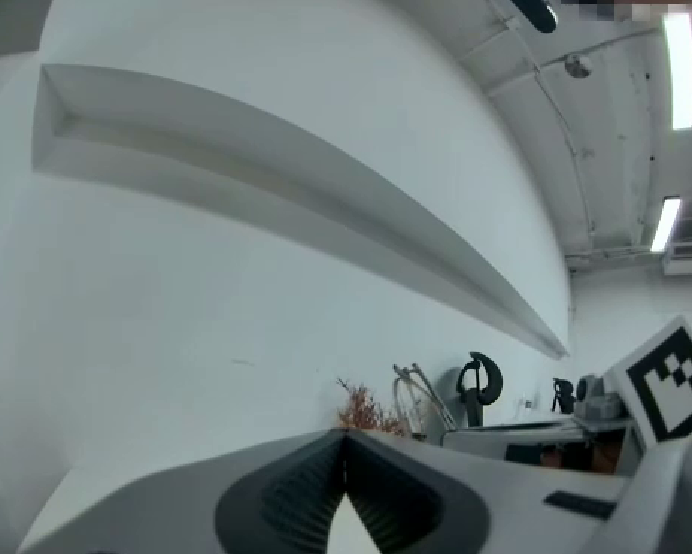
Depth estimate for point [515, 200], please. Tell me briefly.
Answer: The camera is 114.4cm from point [515, 200].
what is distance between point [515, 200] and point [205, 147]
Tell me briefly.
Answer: Roughly 148.1cm in a straight line.
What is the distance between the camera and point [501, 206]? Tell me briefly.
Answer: 94.7cm.
